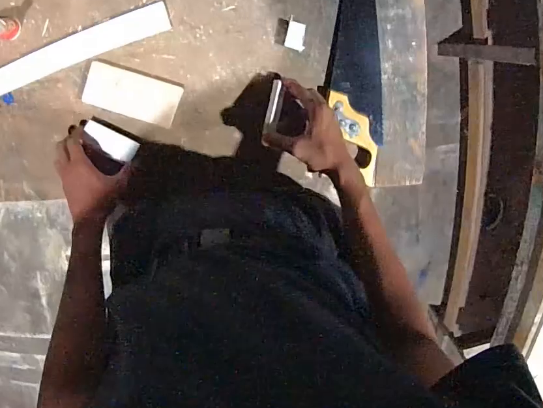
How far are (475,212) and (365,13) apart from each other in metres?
1.00

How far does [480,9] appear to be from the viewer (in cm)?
105.8

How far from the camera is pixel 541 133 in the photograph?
880mm

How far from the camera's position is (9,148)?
586 mm

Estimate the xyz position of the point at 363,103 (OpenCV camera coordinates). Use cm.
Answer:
(14.7, -15.4, 60.9)

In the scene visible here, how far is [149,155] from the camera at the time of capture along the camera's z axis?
0.60m

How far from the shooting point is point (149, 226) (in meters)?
0.47

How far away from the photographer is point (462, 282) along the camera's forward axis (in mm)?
1460

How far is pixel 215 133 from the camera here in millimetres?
619

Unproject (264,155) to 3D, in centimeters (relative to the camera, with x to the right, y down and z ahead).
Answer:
(-1.1, -7.8, 64.4)

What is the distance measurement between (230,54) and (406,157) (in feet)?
1.10

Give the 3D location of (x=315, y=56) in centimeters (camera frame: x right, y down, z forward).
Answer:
(7.3, -22.1, 58.5)

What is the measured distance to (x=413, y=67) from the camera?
0.61 m

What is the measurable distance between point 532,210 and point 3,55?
127.3cm

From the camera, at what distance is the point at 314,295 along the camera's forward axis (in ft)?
1.35
